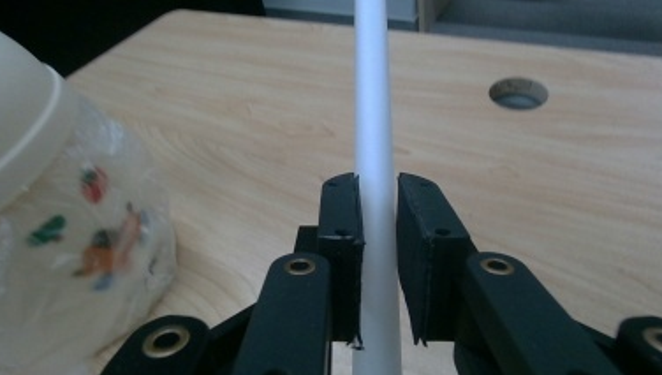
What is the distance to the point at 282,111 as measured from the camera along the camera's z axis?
0.379 metres

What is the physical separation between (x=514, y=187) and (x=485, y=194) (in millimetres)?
22

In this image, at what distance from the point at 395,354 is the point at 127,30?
151.0cm

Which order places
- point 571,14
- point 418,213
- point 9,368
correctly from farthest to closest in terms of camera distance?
1. point 571,14
2. point 9,368
3. point 418,213

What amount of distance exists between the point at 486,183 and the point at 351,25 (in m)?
1.587

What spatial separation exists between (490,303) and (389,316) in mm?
36

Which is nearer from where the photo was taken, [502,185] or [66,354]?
[66,354]

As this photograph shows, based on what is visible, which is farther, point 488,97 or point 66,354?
point 488,97

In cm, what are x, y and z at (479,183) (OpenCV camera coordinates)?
(10.8, -0.3, 27.5)

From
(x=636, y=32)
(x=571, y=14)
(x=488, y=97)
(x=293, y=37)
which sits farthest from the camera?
(x=571, y=14)

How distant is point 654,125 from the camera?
0.912 ft

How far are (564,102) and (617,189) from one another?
96 mm

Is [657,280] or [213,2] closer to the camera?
[657,280]

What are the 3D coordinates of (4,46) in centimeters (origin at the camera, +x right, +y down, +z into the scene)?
(-15.2, -6.6, 18.1)

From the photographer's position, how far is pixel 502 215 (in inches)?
10.00

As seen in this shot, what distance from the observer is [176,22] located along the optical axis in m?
0.583

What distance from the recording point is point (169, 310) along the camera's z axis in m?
0.257

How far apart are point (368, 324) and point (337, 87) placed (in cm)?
32.7

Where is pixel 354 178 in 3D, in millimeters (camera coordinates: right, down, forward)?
(7, -2, 104)

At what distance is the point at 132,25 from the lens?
1.308 metres

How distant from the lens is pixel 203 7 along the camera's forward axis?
57.57 inches

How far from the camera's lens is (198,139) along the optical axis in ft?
1.229

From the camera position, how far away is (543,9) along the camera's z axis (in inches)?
59.25
